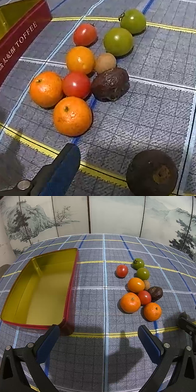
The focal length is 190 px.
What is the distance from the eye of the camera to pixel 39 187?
0.237 ft

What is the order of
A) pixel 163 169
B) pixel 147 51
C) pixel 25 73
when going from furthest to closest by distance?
pixel 25 73 → pixel 147 51 → pixel 163 169

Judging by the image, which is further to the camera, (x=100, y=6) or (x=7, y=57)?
(x=100, y=6)

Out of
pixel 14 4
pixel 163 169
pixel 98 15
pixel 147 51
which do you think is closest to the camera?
pixel 163 169

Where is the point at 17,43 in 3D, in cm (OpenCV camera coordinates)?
(-13.9, -8.6, 28.0)

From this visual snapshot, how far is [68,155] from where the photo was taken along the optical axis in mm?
99

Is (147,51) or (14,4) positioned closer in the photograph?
(147,51)

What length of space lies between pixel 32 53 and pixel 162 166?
0.259 meters

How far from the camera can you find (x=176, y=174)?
0.119 m

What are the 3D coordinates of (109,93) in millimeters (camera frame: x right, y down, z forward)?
(11, -4, 178)

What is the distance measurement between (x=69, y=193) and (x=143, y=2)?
12.89 inches

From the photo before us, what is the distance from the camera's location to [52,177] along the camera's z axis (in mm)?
81

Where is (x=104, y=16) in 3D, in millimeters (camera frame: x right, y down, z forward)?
(5, -139, 301)

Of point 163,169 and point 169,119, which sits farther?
point 169,119

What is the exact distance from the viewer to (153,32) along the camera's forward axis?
0.803ft

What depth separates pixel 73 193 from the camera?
0.490 feet

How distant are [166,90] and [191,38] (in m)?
0.100

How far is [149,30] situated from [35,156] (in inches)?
8.78

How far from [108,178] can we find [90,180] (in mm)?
16

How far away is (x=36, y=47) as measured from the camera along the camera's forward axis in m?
0.298

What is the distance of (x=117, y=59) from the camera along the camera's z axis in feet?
0.751

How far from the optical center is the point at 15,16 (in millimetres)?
386

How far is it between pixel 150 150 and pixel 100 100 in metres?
0.086
